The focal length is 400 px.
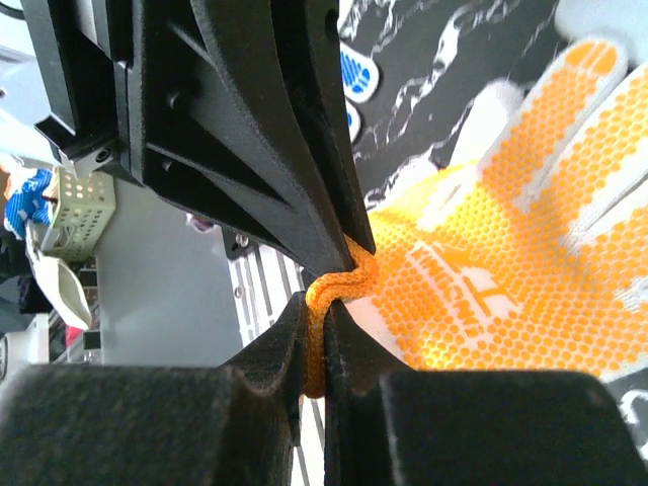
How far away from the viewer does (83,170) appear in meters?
0.12

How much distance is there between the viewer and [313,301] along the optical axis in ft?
0.41

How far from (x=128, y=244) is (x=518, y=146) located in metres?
0.58

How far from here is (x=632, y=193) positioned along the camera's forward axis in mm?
148

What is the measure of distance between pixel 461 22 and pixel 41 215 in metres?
0.70

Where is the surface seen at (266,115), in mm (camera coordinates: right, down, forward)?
(-14, -32, 98)

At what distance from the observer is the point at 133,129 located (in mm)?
113

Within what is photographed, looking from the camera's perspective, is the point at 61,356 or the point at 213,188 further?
the point at 61,356

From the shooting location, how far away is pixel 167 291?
499mm

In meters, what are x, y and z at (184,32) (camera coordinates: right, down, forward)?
(-0.032, -0.049, 0.089)

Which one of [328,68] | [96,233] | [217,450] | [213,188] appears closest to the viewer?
[217,450]

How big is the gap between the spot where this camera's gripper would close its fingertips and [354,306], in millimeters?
26

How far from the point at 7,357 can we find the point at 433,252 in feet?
3.30

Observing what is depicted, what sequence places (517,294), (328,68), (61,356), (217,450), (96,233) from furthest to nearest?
(61,356), (96,233), (517,294), (328,68), (217,450)

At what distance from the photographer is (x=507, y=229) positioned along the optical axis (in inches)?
7.03

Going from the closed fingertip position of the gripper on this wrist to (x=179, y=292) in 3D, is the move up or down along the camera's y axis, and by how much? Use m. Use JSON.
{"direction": "down", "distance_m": 0.034}

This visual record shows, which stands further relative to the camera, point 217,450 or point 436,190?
point 436,190

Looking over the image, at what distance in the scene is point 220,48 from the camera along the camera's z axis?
0.269 ft

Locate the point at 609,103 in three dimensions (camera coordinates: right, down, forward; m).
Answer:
(0.113, -0.057, 0.156)

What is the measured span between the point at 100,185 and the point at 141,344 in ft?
0.92

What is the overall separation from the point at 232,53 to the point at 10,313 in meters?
3.20

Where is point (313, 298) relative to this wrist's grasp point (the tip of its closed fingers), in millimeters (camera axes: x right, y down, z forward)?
(-1, -3, -22)

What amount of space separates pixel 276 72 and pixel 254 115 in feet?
0.04

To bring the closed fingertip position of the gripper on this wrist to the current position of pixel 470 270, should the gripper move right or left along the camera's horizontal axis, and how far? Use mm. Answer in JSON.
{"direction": "right", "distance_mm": 64}

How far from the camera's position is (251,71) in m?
0.09

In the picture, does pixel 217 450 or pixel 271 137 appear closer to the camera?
pixel 217 450

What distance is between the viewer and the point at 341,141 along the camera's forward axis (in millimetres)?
123
